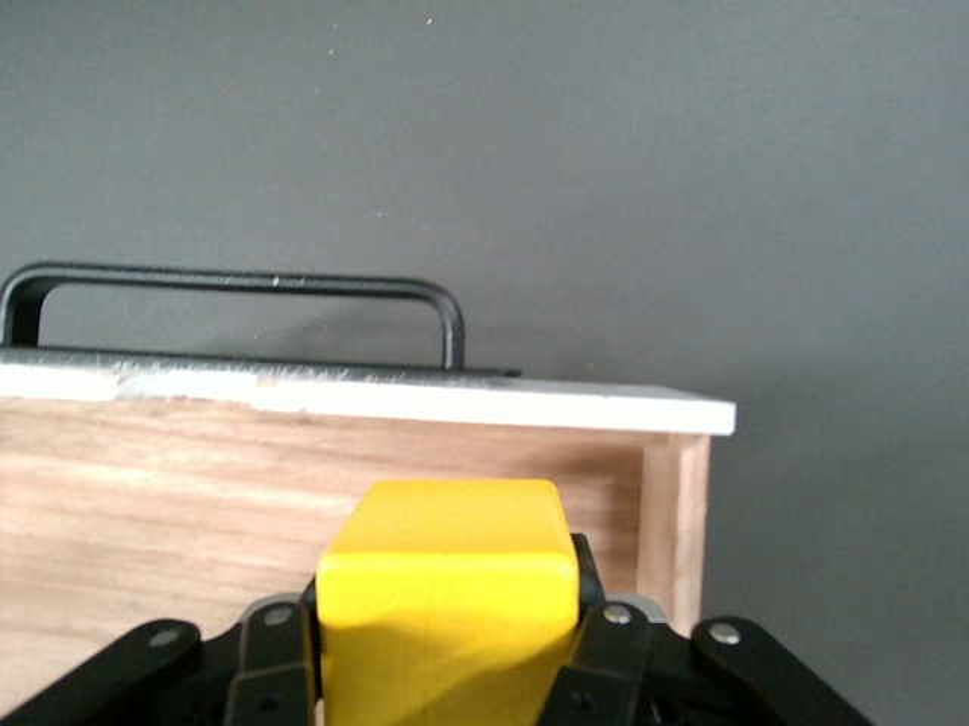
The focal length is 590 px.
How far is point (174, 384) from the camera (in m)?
0.177
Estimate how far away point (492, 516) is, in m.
0.125
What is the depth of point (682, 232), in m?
0.342
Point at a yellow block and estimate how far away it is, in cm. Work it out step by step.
Position in the image: (448, 578)
Edges: (318, 602), (577, 602)
Size in pixels = 577 - 318 = 259 px
Physical size ≈ 4.7 cm
Depth = focal length * physical size / size in pixels = 590 * 4.7 / 259 = 10.7 cm
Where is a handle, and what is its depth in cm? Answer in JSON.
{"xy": [24, 291], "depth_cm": 20.1}
